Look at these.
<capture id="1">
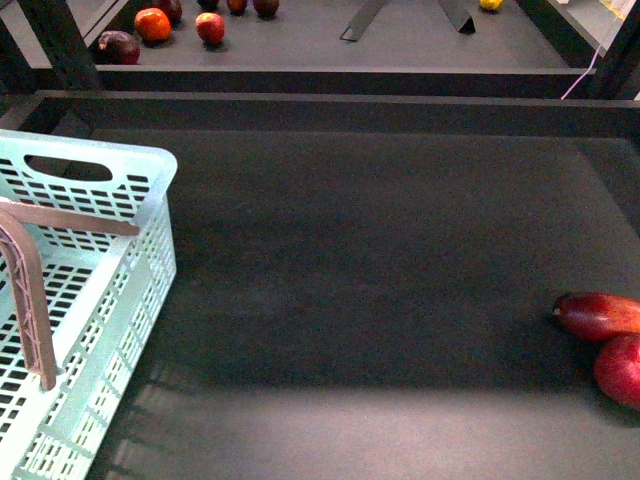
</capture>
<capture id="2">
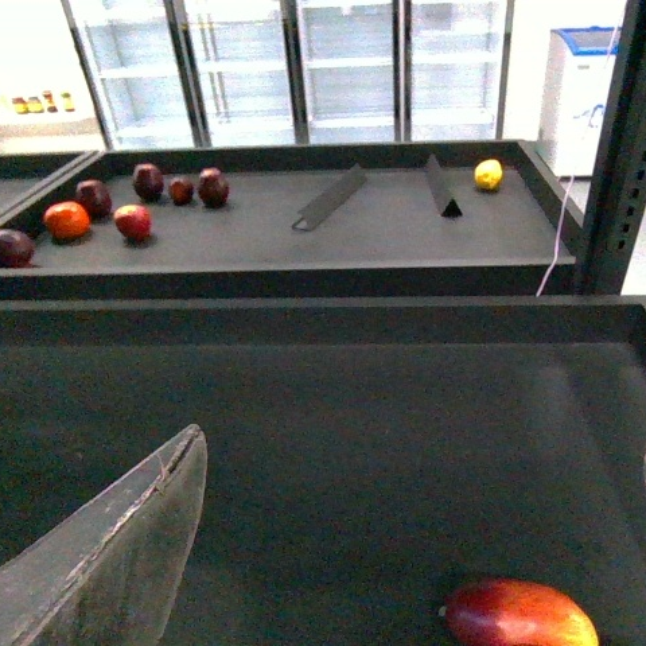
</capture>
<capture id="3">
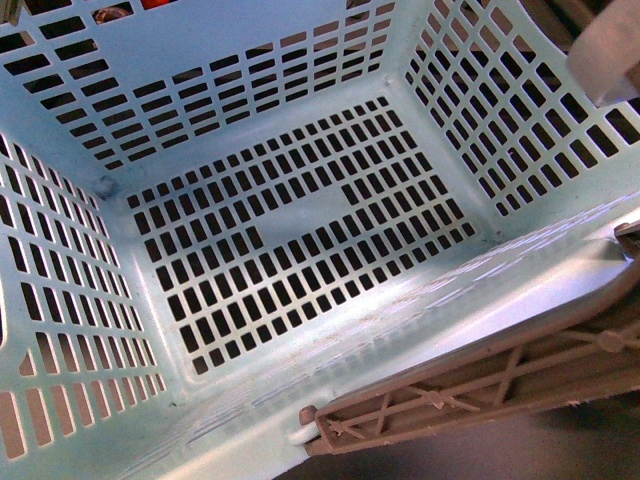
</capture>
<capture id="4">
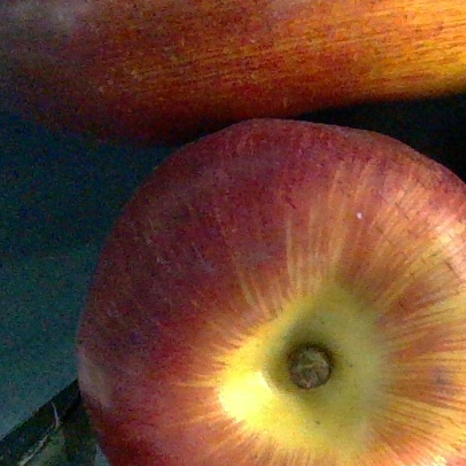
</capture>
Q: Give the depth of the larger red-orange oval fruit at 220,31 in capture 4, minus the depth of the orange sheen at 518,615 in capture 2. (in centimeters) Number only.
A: -36.4
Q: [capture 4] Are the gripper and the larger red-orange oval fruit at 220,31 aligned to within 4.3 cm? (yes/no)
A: No.
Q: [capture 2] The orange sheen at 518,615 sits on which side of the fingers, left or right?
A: right
